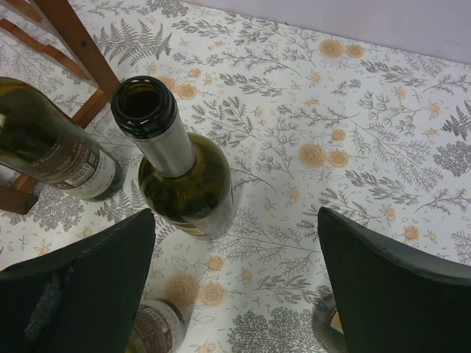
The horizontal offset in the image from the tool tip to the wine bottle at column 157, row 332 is 2.7 inches left.
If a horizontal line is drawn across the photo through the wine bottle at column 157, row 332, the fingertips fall above it.
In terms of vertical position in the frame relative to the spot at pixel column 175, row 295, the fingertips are further up.
